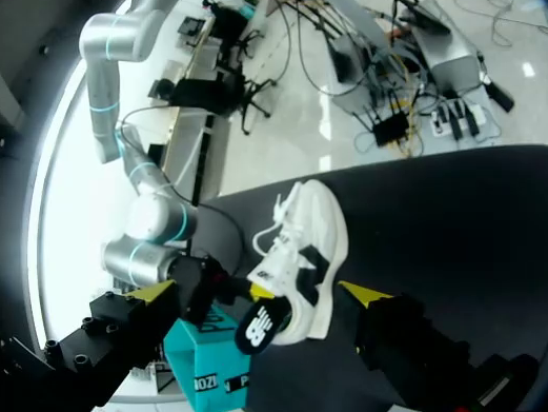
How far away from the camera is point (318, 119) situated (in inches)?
59.52

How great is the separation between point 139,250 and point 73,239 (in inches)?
117.00

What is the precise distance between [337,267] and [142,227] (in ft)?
1.229

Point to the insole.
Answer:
[260,329]

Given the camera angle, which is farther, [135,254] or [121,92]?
[121,92]

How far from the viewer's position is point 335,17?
1.397 m

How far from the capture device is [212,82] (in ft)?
5.721

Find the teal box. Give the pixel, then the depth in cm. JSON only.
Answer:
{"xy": [203, 368], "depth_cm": 41.2}

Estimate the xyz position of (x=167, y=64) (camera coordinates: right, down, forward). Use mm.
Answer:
(-1747, -2377, 2871)

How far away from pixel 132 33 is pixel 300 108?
1.576 m

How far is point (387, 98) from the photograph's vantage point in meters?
0.933

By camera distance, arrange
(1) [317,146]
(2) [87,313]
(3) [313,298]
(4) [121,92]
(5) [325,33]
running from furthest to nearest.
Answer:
(4) [121,92], (2) [87,313], (1) [317,146], (5) [325,33], (3) [313,298]

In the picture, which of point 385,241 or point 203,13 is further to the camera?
point 203,13

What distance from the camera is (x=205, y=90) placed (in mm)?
1730

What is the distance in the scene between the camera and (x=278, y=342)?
1.025 ft

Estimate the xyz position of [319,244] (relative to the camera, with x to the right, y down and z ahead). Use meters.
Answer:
(0.071, 0.061, 0.340)

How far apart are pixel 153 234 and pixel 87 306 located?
3.200 meters

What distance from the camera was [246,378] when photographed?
48.1cm

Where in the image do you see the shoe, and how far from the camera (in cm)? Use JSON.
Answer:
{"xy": [311, 238], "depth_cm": 34.5}

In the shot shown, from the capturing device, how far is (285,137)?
1804mm
